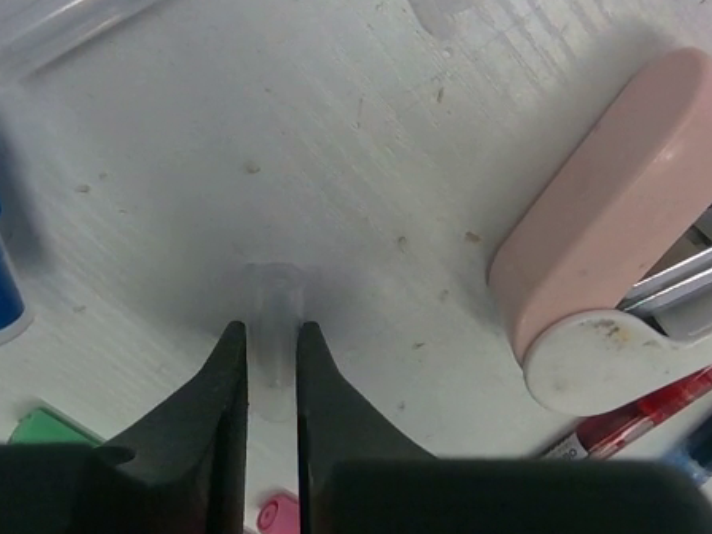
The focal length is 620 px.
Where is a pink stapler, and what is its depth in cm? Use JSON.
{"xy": [652, 263], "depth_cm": 11.2}
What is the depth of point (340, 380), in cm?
10.9
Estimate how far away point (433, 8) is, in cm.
11.2
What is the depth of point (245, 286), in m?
0.14
